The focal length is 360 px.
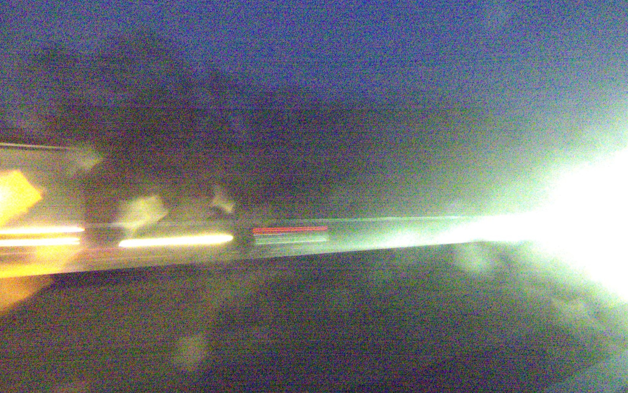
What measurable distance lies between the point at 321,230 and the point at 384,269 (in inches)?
371

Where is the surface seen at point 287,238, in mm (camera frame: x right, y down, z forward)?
(-911, 1372, 12199)

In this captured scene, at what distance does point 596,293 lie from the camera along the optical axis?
5126 mm

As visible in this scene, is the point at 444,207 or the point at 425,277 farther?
the point at 444,207

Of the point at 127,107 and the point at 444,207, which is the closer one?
the point at 127,107

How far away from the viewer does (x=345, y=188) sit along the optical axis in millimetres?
44292

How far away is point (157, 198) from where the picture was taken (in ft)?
104

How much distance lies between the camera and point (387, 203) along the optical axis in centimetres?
4372

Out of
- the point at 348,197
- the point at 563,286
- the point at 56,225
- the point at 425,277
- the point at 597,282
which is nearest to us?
the point at 425,277

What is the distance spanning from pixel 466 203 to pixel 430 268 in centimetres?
5379

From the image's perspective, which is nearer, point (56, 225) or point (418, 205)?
point (56, 225)

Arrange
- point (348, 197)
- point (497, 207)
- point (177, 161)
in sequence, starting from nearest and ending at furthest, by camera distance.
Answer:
point (177, 161) < point (348, 197) < point (497, 207)

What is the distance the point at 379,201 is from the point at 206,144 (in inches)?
824

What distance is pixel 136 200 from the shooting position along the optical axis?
100 feet

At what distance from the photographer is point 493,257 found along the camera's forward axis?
14.0 feet

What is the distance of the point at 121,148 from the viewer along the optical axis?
34.9 m

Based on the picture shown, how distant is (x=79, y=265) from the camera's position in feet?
41.3

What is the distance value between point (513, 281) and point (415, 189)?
48.4 meters

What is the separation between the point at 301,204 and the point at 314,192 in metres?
4.37

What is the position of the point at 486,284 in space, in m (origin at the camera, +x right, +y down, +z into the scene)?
(1.97, 0.96, 4.09)

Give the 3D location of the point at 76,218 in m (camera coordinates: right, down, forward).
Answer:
(-8.21, 0.73, 12.43)

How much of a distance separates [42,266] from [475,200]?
173ft

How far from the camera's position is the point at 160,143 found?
39603 mm
